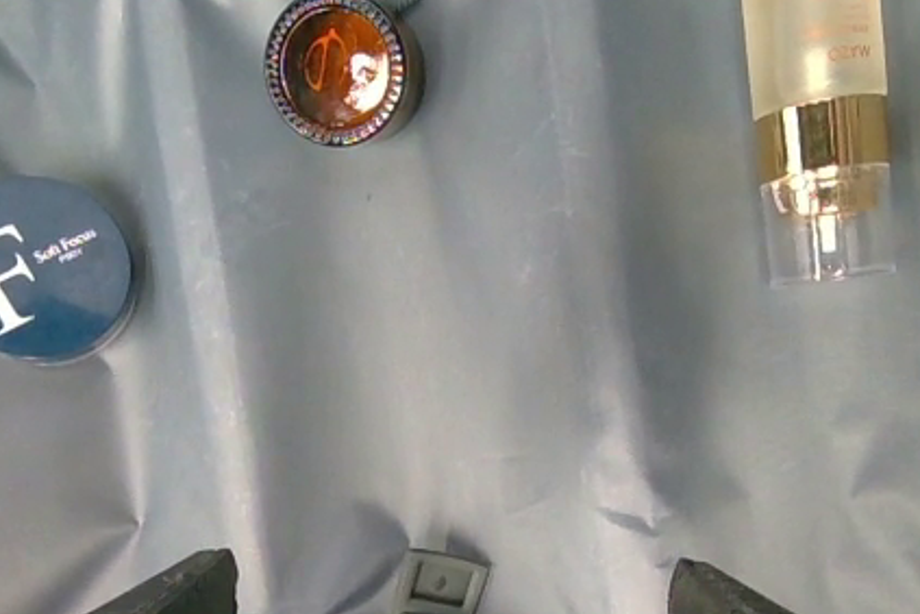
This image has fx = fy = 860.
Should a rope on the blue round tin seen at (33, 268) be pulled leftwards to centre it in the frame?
No
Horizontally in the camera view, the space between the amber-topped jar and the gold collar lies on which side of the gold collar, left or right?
Left
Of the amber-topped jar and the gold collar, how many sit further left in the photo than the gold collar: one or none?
One
